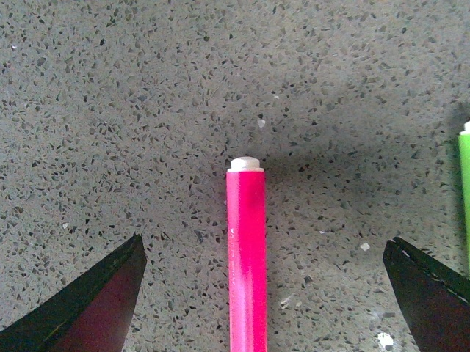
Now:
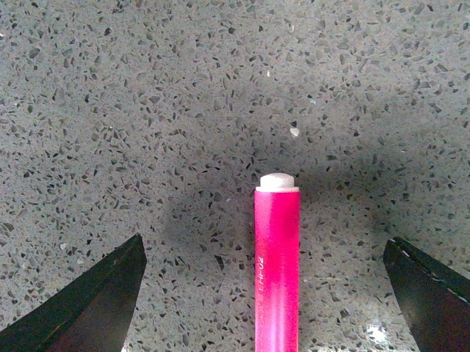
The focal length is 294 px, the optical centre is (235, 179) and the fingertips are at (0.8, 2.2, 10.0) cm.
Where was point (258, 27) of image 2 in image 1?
[229, 35]
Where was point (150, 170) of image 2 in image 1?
[139, 158]
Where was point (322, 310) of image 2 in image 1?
[289, 277]
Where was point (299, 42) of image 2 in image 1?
[264, 47]
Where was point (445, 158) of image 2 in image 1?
[391, 142]
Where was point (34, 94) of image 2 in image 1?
[41, 96]
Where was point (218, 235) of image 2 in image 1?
[197, 213]
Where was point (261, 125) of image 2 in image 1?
[233, 118]
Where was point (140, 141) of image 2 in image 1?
[130, 134]
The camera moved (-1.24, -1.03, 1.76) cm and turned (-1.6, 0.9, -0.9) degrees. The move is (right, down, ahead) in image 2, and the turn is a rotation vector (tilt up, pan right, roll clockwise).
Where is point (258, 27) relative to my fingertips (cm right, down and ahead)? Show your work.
Match in image 1: (229, 35)
Lens distortion: small
Without the rotation = (229, 35) rotated by (1.6, -0.9, 0.9) degrees = (227, 25)
Parallax in x = 227 - 258 = -31 px
Pixels from centre = 227 - 235 = -8 px
Depth = (focal length × move right - pixels from centre × move ahead) / parallax = (294 × (-1.24) - (-8) × 1.76) / (-31) = (-364.56 - (-14.08)) / (-31) = -350.48 / (-31) = 11.3 cm
Right of the camera = (x - centre x) × depth / focal length = (258 - 235) × 11.3 / 294 = 0.9 cm
Down from the camera = (y - centre y) × depth / focal length = (27 - 179) × 11.3 / 294 = -5.8 cm
Offset = (right, down, depth) - fingertips = (0.9, -5.8, 11.3) - (0.8, 2.2, 10.0) = (0.1, -8.0, 1.3) cm
Between the fingers? no
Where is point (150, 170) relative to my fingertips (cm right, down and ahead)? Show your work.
Match in image 1: (139, 158)
Lens distortion: small
Without the rotation = (139, 158) rotated by (1.6, -0.9, 0.9) degrees = (134, 148)
Parallax in y = 148 - 170 = -22 px
Pixels from centre = 148 - 179 = -31 px
Depth = (focal length × move down - pixels from centre × move ahead) / parallax = (294 × (-1.03) - (-31) × 1.76) / (-22) = (-302.82 - (-54.56)) / (-22) = -248.26 / (-22) = 11.3 cm
Right of the camera = (x - centre x) × depth / focal length = (150 - 235) × 11.3 / 294 = -3.3 cm
Down from the camera = (y - centre y) × depth / focal length = (170 - 179) × 11.3 / 294 = -0.3 cm
Offset = (right, down, depth) - fingertips = (-3.3, -0.3, 11.3) - (0.8, 2.2, 10.0) = (-4.1, -2.5, 1.3) cm
Between the fingers? no
